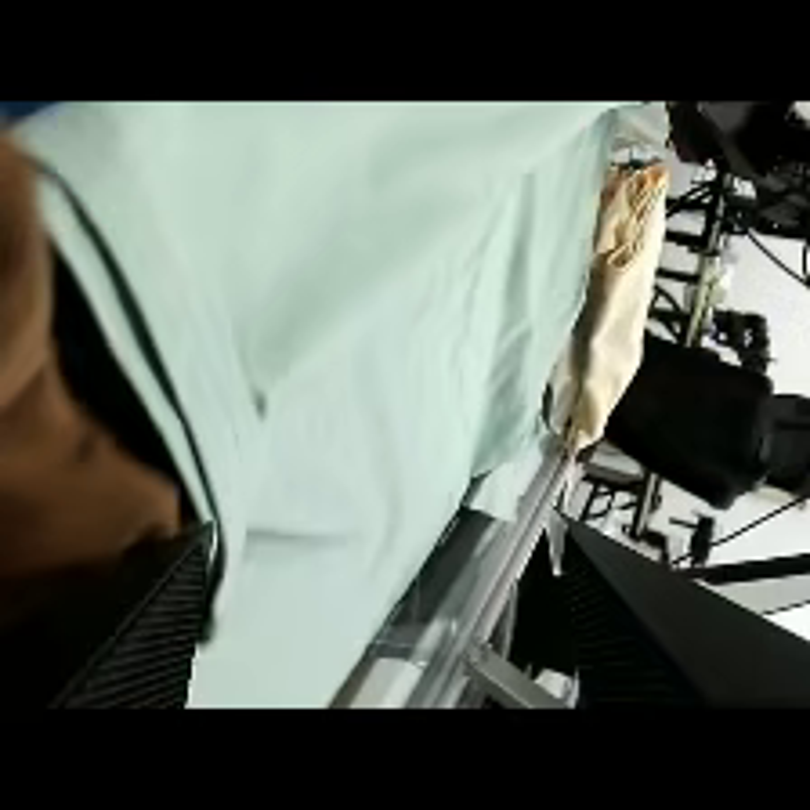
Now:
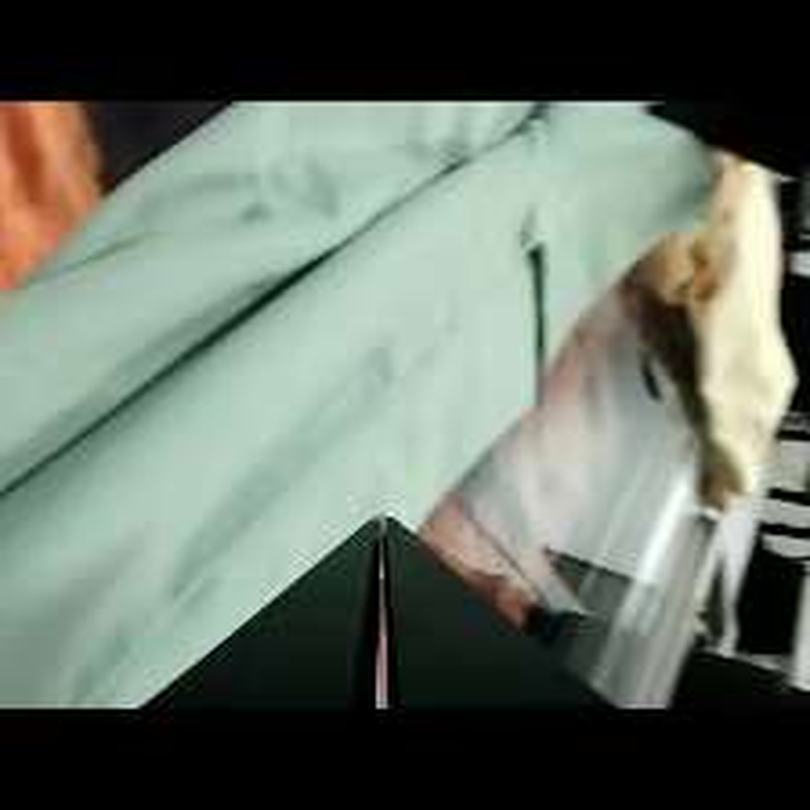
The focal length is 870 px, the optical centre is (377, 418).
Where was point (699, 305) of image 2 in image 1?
[615, 269]
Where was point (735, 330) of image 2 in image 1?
[626, 300]
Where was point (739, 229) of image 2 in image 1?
[645, 224]
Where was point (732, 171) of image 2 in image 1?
[649, 181]
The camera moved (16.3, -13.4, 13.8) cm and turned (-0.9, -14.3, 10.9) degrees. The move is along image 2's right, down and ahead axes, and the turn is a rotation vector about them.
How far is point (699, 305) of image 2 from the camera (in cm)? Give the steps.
In image 1: (615, 269)
Lens distortion: small
Corrected for the turn = (615, 269) rotated by (0.9, 14.3, -10.9) degrees = (832, 170)
Parallax in y = 170 − 305 = -135 px
Pixels from centre = 170 − 418 = -248 px
Depth = (focal length × move down − pixels from centre × move ahead) ÷ parallax = (870 × (-13.4) − (-248) × 13.8) ÷ (-135) = (-11658 − (-3422.4)) ÷ (-135) = -8235.6 ÷ (-135) = 61.0 cm
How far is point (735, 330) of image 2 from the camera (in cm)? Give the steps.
In image 1: (626, 300)
Lens distortion: small
Corrected for the turn = (626, 300) rotated by (0.9, 14.3, -10.9) degrees = (852, 200)
Parallax in y = 200 − 330 = -130 px
Pixels from centre = 200 − 418 = -218 px
Depth = (focal length × move down − pixels from centre × move ahead) ÷ parallax = (870 × (-13.4) − (-218) × 13.8) ÷ (-130) = (-11658 − (-3008.4)) ÷ (-130) = -8649.6 ÷ (-130) = 66.5 cm
